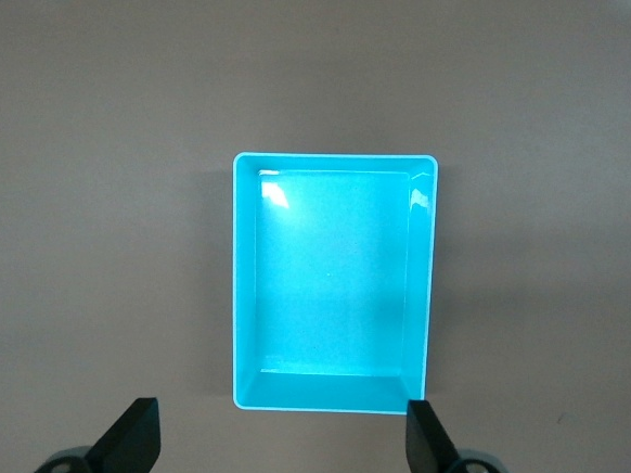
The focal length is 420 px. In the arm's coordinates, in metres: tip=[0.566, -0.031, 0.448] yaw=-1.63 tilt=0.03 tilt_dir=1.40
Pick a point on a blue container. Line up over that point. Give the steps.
Blue container: pixel (423, 282)
Where the gripper would land: (312, 281)
Offset right in the picture ~ 0.145 m
Offset up in the picture ~ 0.005 m
Picture right, in the arm's axes = (cos(yaw), sin(yaw)) = (cos(-1.63), sin(-1.63)) = (-0.059, -0.998)
Picture up, in the arm's axes = (-sin(yaw), cos(yaw)) = (0.998, -0.059)
Move = offset right * picture right + offset up * picture up = 0.145 * (-0.059, -0.998) + 0.005 * (0.998, -0.059) = (-0.004, -0.145) m
Target = tip + move = (0.566, -0.031) + (-0.004, -0.145) = (0.562, -0.176) m
Distance to move = sqrt((-0.004)**2 + (-0.145)**2) = 0.145 m
Lined up before the move (within 0.02 m)? 0.145 >= 0.02, so no
